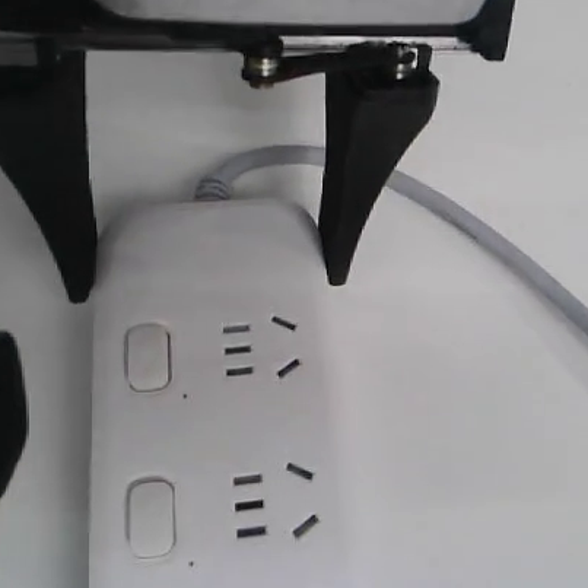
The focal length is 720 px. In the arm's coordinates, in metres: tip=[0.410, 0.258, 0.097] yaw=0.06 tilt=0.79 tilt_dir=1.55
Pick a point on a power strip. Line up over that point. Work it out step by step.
Power strip: at (215, 479)
Going straight down, the gripper lands at: (280, 478)
Offset right in the image ≈ -0.017 m
Offset up in the image ≈ -0.001 m
Image right, in the arm's axes = (cos(yaw), sin(yaw)) = (cos(0.06), sin(0.06)) = (0.998, 0.060)
Image up, in the arm's axes = (-sin(yaw), cos(yaw)) = (-0.060, 0.998)
Move = offset right × image right + offset up × image up = -0.017 × (0.998, 0.060) + (-0.001) × (-0.060, 0.998) = (-0.017, -0.002) m
New position = tip + move = (0.410, 0.258) + (-0.017, -0.002) = (0.393, 0.256) m
Length of the move = √((-0.017)² + (-0.002)²) = 0.017 m
Lined up before moving (within 0.02 m)? 0.017 < 0.02, so yes
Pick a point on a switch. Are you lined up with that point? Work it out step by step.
Switch: at (146, 340)
Going straight down, the gripper lands at: (280, 478)
Offset right in the image ≈ -0.040 m
Offset up in the image ≈ 0.037 m
Image right, in the arm's axes = (cos(yaw), sin(yaw)) = (cos(0.06), sin(0.06)) = (0.998, 0.060)
Image up, in the arm's axes = (-sin(yaw), cos(yaw)) = (-0.060, 0.998)
Move = offset right × image right + offset up × image up = -0.040 × (0.998, 0.060) + 0.037 × (-0.060, 0.998) = (-0.042, 0.035) m
New position = tip + move = (0.410, 0.258) + (-0.042, 0.035) = (0.368, 0.293) m
Length of the move = √((-0.042)² + 0.035²) = 0.055 m
Lined up (within 0.02 m)? 0.055 ≥ 0.02, so no
